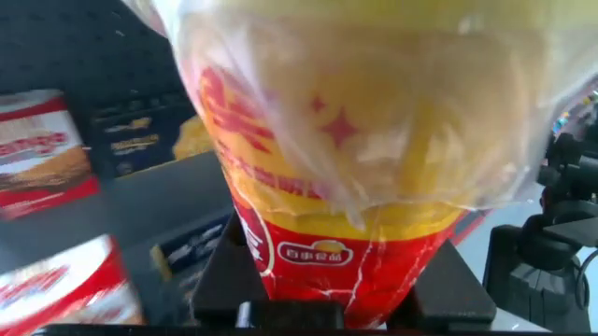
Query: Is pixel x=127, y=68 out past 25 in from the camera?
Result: Nope.
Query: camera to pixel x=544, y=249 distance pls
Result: 19.9 in.
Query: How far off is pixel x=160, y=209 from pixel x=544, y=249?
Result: Around 23.5 in.
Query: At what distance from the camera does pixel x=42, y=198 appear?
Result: Roughly 14.0 in from the viewpoint.
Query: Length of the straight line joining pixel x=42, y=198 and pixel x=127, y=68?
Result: 7.1 in or so.
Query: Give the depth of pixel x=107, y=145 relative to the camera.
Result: I'd estimate 14.9 in.
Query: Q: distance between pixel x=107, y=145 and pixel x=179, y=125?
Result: It comes to 3.5 in.
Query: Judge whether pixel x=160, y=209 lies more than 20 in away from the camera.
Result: Nope.
